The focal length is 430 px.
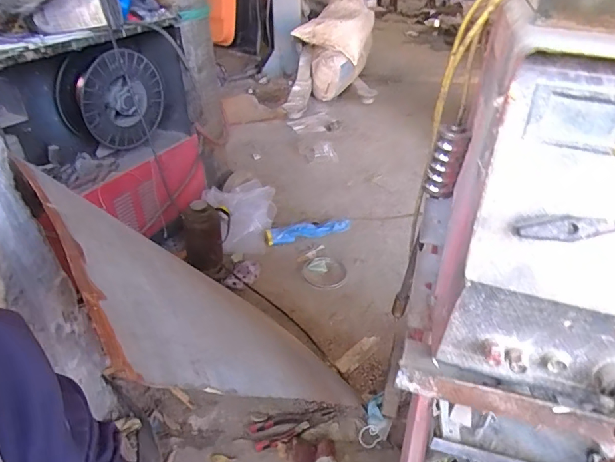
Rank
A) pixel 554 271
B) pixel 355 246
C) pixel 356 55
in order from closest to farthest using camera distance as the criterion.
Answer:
pixel 554 271 < pixel 355 246 < pixel 356 55

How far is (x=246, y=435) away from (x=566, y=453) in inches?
25.87

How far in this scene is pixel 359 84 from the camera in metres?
2.58

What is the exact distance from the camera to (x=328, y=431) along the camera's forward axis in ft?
3.21

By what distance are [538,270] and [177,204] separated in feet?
3.99

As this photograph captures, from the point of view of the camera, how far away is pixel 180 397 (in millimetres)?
1040

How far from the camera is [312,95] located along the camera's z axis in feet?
9.08

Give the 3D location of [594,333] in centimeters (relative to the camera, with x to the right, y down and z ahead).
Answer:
(21.9, 7.8, 33.0)

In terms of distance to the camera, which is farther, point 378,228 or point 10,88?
point 378,228

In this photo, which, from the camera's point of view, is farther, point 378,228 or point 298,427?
point 378,228

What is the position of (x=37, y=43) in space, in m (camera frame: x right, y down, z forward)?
(-0.620, -0.430, 0.992)

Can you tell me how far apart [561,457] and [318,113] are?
7.691 ft

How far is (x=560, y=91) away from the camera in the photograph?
1.035 ft

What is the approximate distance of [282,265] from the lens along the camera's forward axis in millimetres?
1468

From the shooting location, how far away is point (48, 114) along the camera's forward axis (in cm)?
115.3

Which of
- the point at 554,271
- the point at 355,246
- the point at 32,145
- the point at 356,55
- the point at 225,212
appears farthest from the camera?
the point at 356,55

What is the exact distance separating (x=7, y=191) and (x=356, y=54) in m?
2.29

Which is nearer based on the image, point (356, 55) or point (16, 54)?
point (16, 54)

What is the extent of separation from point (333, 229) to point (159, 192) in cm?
61.4

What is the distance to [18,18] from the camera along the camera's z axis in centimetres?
101.8

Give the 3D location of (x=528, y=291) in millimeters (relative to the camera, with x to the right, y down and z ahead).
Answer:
(169, 46, 330)

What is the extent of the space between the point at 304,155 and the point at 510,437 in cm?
165.7

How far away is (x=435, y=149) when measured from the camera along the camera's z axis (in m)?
0.64
